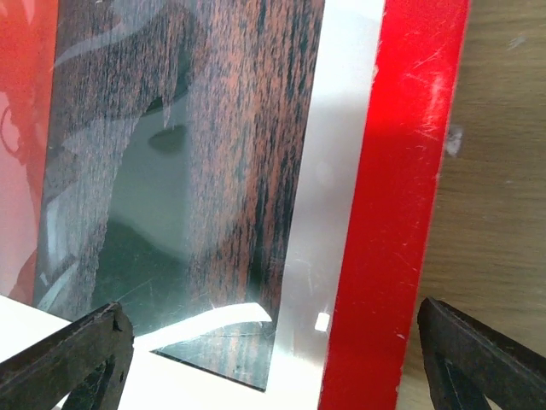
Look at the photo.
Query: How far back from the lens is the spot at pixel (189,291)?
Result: 0.133 m
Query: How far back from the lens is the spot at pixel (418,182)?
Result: 0.083 m
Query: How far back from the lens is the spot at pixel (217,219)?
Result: 0.128 m
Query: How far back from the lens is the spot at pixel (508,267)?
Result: 0.099 m
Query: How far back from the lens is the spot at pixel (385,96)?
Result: 0.085 m
